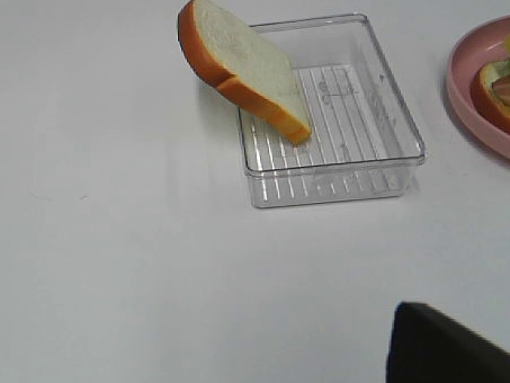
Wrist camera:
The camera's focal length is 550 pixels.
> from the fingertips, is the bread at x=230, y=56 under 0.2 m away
No.
